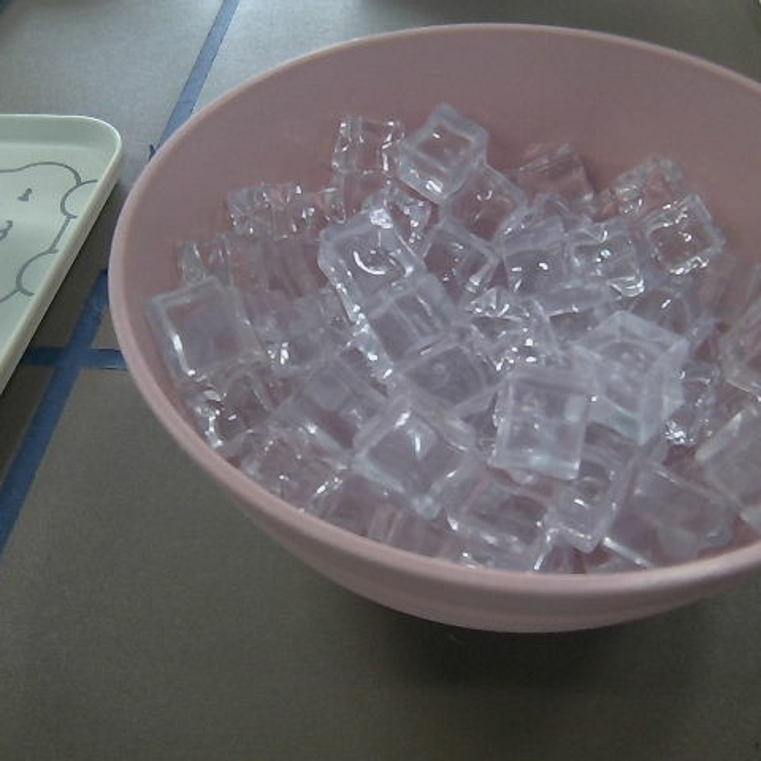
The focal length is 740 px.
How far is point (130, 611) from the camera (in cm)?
21.9
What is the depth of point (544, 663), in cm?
20.7
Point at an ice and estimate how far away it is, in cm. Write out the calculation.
Location: (447, 146)
Edges: (409, 186), (470, 121)
Apparent size = √((470 − 409)² + (186 − 121)²) = 89 px
True size ≈ 3.2 cm
Depth = focal length × true size ÷ apparent size = 740 × 3.2 ÷ 89 = 26.6 cm
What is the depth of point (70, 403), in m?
0.269
